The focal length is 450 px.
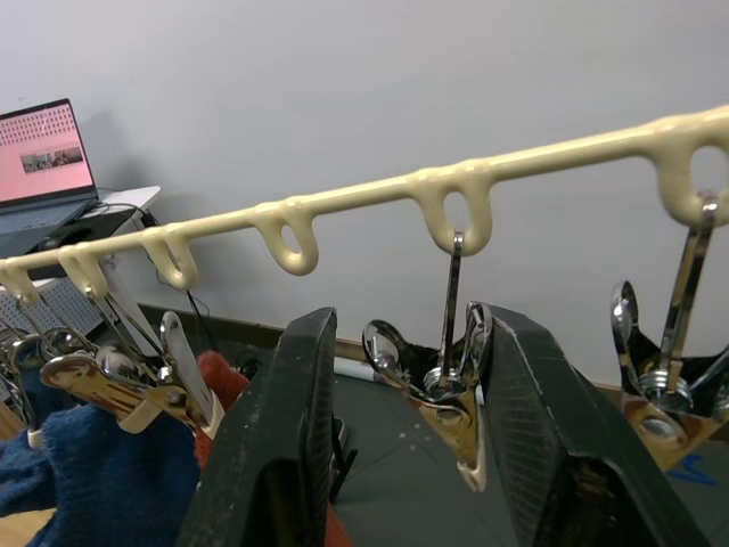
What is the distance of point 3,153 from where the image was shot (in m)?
1.006

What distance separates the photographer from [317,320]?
0.092 m

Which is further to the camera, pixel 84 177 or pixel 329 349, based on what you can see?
pixel 84 177

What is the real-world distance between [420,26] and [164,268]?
70.2 centimetres

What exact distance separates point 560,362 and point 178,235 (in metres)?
0.090

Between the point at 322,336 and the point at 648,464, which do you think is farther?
the point at 322,336

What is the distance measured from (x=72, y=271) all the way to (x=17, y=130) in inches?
45.58

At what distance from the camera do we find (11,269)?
130mm

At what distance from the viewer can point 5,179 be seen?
3.359 feet

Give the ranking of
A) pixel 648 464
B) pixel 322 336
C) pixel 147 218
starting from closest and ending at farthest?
pixel 648 464
pixel 322 336
pixel 147 218

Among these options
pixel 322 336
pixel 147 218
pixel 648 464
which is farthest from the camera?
pixel 147 218

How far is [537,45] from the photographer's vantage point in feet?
2.101

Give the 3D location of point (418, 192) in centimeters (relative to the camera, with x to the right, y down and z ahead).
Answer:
(1.1, -1.7, 9.5)

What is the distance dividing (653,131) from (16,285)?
0.550 ft

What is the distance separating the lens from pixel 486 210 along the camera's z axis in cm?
9.5

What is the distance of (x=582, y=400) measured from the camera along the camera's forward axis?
0.066 m

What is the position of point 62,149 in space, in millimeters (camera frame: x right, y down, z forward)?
(-677, -272, 978)

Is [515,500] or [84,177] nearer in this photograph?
[515,500]

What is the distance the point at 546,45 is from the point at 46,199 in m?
1.081

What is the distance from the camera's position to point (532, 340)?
7.9 centimetres

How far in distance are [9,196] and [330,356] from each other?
50.04 inches

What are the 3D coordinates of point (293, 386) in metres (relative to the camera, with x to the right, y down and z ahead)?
(-0.011, 0.018, 0.069)

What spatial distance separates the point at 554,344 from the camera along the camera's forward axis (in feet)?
0.255
